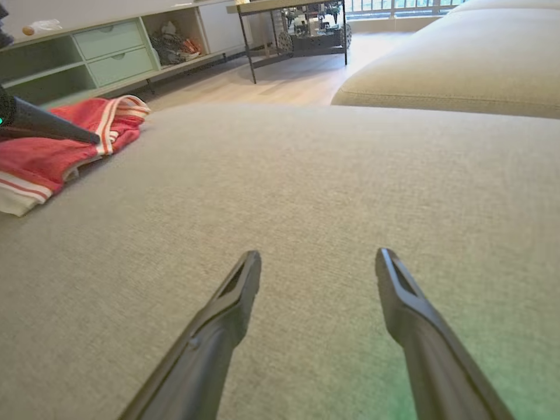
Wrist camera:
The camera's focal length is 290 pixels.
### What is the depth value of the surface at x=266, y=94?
about 74.8 inches

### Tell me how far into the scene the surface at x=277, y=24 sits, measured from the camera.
about 108.4 inches

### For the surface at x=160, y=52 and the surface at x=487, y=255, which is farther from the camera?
the surface at x=160, y=52

